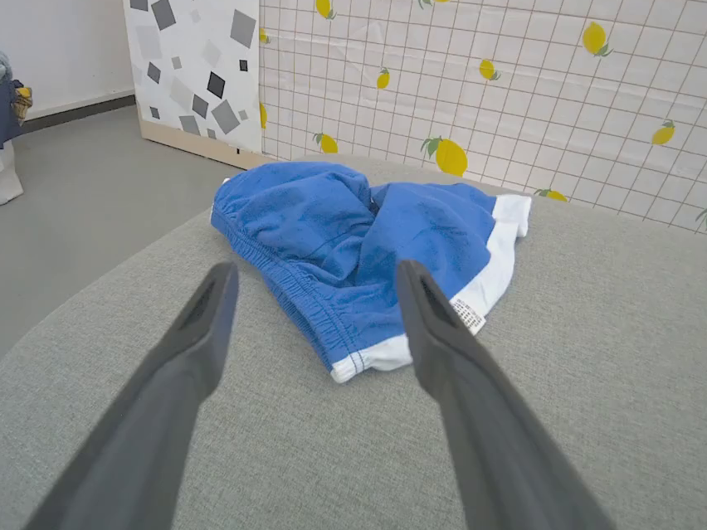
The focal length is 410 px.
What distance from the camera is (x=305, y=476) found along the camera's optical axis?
21.0cm

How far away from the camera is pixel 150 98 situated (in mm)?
1329

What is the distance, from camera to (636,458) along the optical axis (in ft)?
0.78

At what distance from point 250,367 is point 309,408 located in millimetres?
47

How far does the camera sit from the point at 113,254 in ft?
3.05

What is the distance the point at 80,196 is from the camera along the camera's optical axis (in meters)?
1.13

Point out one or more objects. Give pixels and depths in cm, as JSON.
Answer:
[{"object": "garment", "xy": [353, 244], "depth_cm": 29.7}]

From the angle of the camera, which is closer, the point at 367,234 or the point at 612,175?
the point at 367,234

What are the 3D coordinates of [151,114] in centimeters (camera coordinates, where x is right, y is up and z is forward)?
(-73.5, 55.2, 137.4)

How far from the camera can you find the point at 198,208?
1.14m

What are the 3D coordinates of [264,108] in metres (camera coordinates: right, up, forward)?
(-0.267, 0.470, 1.171)

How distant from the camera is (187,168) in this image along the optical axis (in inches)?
52.53

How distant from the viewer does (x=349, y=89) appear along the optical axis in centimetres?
104.5

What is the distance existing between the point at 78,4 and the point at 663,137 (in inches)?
74.83

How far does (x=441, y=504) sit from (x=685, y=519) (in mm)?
120

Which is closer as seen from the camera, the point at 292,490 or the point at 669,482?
the point at 292,490

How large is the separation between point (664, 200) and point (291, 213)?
2.998 ft

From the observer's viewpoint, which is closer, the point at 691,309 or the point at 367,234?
the point at 367,234
